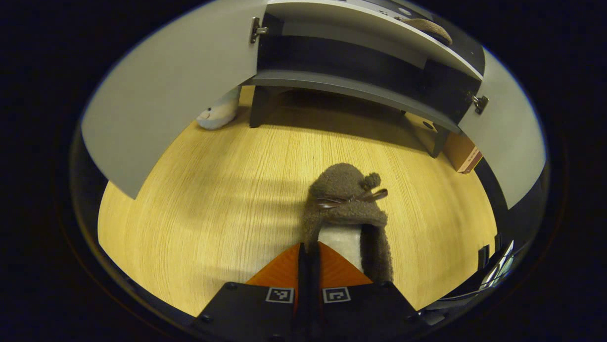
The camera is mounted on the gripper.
**Estimate depth: the point at <250, 283>. Report lengths in inches. Digits only.**
2.7

**Depth reading at the point at <403, 104>? Report lengths in inches. Digits only.**
10.7

**The point at <361, 218> and the point at <241, 229>: how much farther off is the second one? Report lengths in inches. Digits only.**
2.2

**Is the point at <331, 118> nearer the camera than the point at <196, 183>, or is it the reverse?**
point at <196, 183>

